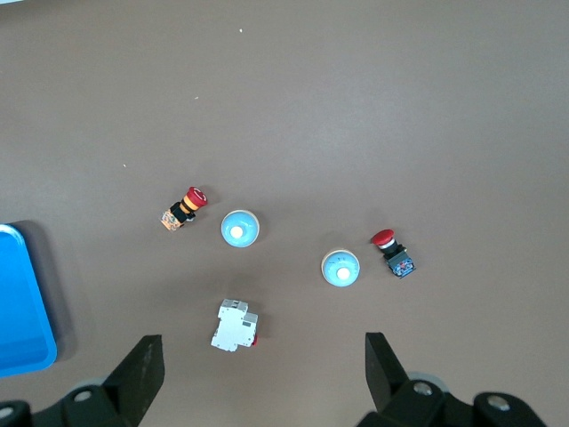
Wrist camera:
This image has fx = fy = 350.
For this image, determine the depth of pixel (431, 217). Approx. 579 mm
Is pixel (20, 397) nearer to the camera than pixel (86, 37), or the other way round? Pixel (86, 37)
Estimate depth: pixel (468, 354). Approx. 612 mm
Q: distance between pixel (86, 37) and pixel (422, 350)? Approx. 777 mm
